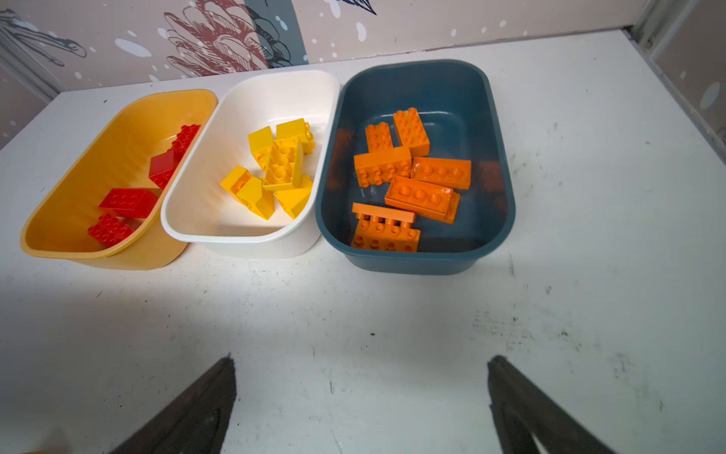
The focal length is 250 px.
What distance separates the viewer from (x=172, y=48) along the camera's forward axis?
519 mm

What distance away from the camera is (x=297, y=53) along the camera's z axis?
0.502m

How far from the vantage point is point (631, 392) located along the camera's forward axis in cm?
18.4

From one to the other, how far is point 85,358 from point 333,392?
10.38 inches

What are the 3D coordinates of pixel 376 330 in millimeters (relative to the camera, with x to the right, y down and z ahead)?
(14, 90, 231)

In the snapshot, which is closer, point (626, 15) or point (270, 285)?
point (270, 285)

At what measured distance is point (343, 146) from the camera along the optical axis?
296 mm

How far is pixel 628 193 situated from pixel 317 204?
1.024 feet

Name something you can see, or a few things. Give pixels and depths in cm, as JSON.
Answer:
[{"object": "teal tray", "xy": [471, 98], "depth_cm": 30.2}]

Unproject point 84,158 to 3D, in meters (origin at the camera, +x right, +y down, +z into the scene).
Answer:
(-0.353, -0.078, 0.324)

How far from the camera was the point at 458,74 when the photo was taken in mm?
301

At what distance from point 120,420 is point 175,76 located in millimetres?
611

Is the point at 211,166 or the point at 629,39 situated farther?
the point at 629,39

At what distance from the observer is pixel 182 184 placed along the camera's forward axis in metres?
0.276

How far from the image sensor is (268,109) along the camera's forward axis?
383mm

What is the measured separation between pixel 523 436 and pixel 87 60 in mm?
897

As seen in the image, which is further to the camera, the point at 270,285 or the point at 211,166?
the point at 211,166

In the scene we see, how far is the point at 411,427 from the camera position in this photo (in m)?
0.194
